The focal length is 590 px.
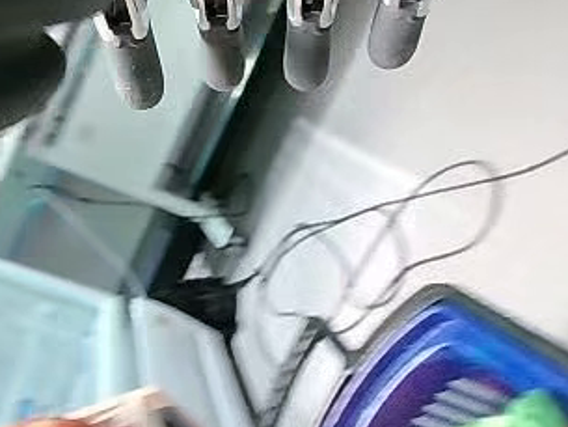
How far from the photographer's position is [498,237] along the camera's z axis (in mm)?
995

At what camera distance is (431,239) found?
1.133 m

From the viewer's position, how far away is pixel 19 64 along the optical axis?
2.54 inches

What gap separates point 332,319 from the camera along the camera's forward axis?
1.306 m

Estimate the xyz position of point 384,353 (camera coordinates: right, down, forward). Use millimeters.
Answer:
(85, 118, 500)

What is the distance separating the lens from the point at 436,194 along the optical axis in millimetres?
1168

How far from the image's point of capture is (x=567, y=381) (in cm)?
31.7

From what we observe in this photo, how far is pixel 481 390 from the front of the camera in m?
0.501

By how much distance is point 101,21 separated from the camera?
137mm

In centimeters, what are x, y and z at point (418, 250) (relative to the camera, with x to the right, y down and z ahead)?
(26.0, 7.3, 115.7)

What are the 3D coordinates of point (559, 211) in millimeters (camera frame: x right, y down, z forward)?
(417, -2, 913)

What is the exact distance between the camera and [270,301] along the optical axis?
1.583 metres
